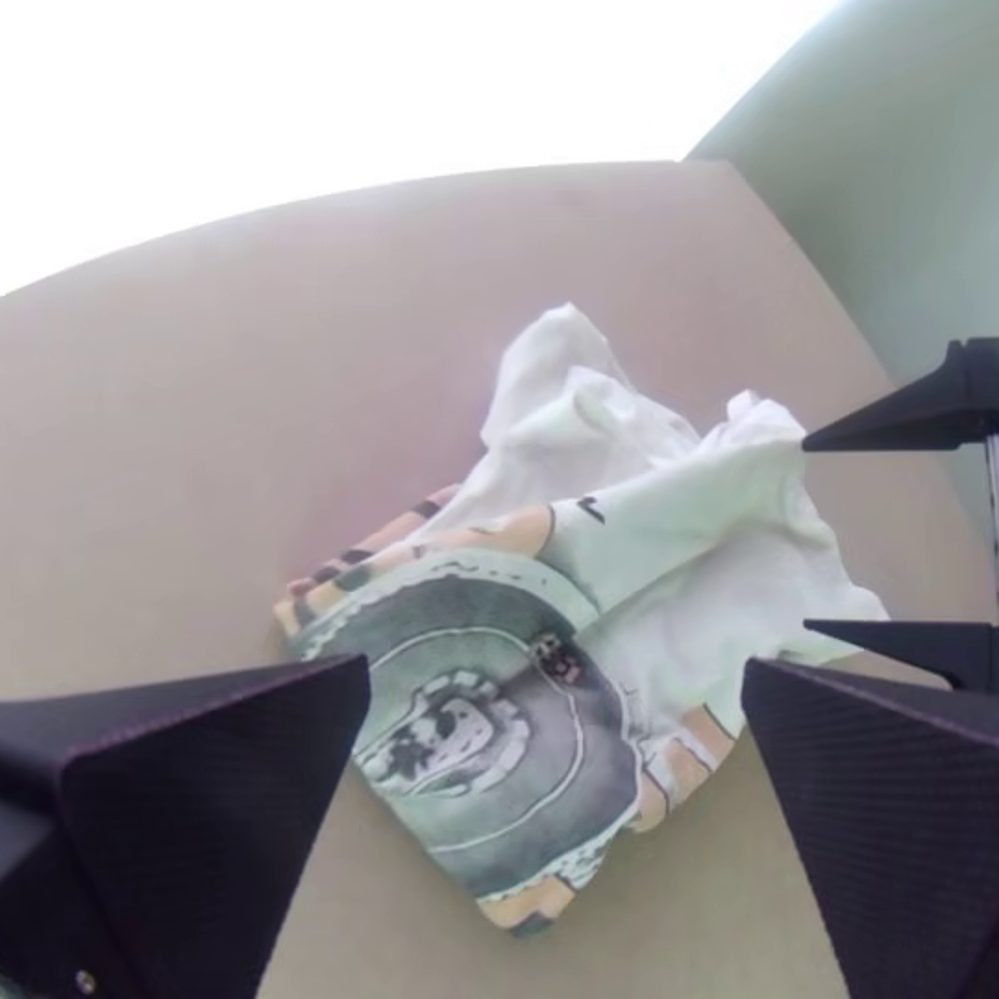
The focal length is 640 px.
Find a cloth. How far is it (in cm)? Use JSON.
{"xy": [557, 609], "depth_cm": 25.9}
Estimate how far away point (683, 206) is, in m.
0.548
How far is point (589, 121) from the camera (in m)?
0.752
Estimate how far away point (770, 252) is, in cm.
59.7
